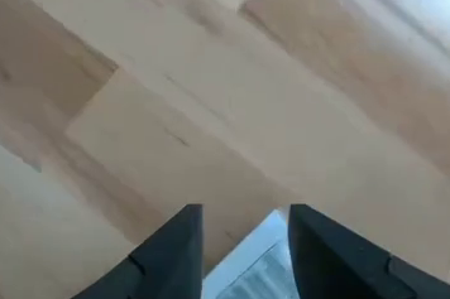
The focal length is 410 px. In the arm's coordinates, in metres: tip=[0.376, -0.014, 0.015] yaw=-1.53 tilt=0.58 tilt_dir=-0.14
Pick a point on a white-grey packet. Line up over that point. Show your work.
White-grey packet: at (244, 288)
Going straight down, the gripper lands at: (234, 221)
Gap right in the picture ~ 0.003 m
Gap up in the picture ~ -0.022 m
Picture right, in the arm's axes = (cos(yaw), sin(yaw)) = (cos(-1.53), sin(-1.53)) = (0.041, -0.999)
Picture up, in the arm's axes = (-sin(yaw), cos(yaw)) = (0.999, 0.041)
Move = gap right * picture right + gap up * picture up = 0.003 * (0.041, -0.999) + (-0.022) * (0.999, 0.041) = (-0.022, -0.004) m
Goal = tip + move = (0.376, -0.014) + (-0.022, -0.004) = (0.354, -0.018) m
Distance to move = sqrt((-0.022)**2 + (-0.004)**2) = 0.022 m
Lined up before the move (within 0.02 m)? 0.022 >= 0.02, so no
